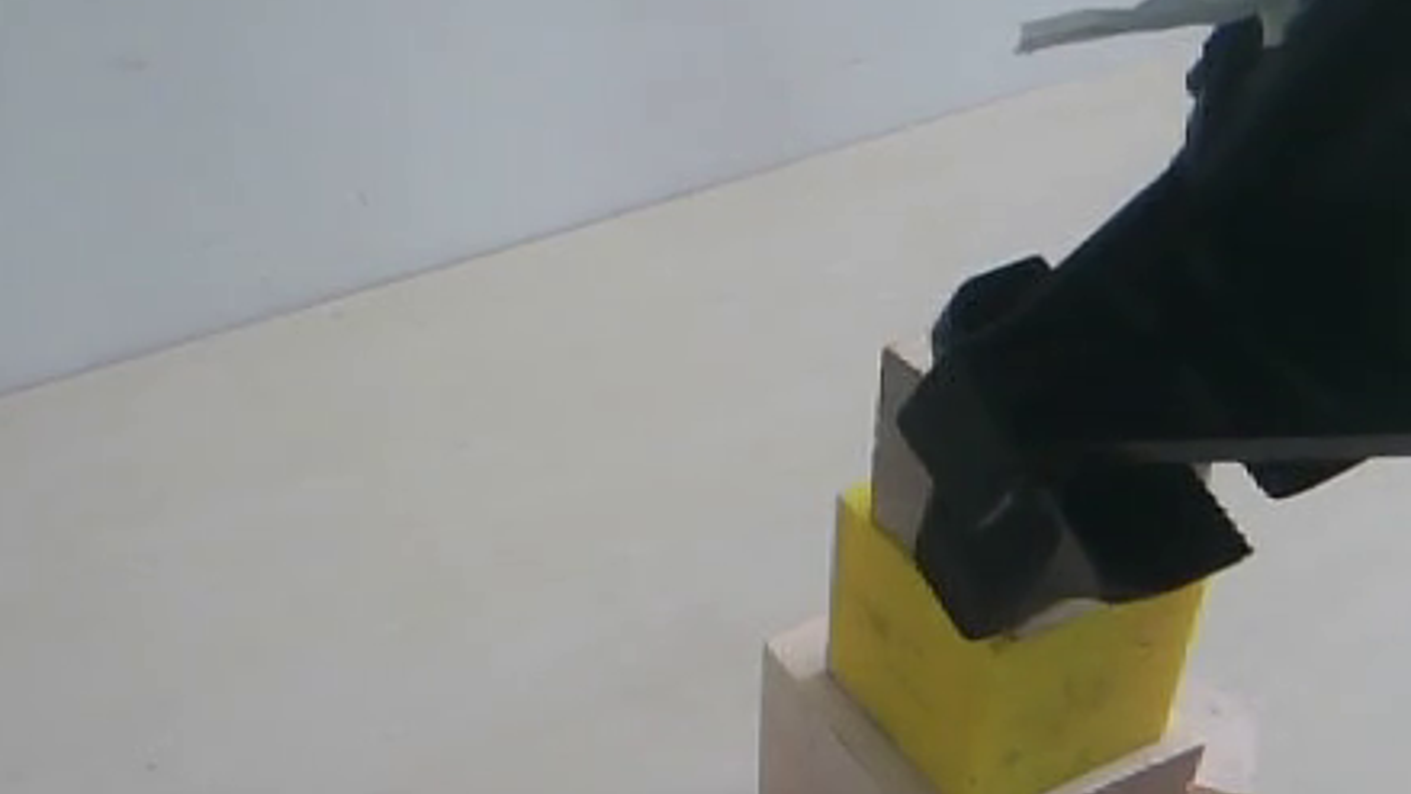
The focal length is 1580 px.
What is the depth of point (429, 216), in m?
0.700
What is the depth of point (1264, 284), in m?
0.257
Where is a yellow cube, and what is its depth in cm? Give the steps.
Location: (997, 718)
Opposite edges: (832, 628), (1164, 727)
Size in the image = sqrt((1164 - 832)^2 + (727 - 628)^2) = 346 px
Real size: about 8.2 cm
Distance = focal length * real size / size in the image = 1580 * 8.2 / 346 = 37.4 cm
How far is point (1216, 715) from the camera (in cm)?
45.3
